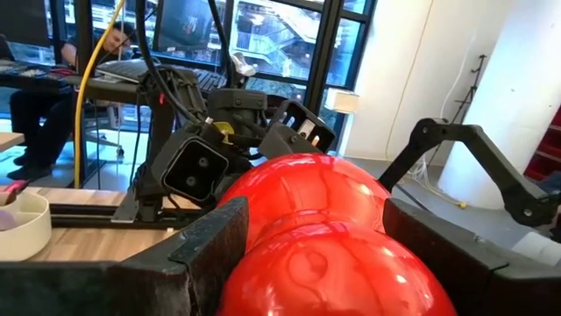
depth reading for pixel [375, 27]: 222.8 centimeters
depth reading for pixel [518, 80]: 199.1 centimeters
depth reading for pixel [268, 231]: 10.0 centimeters
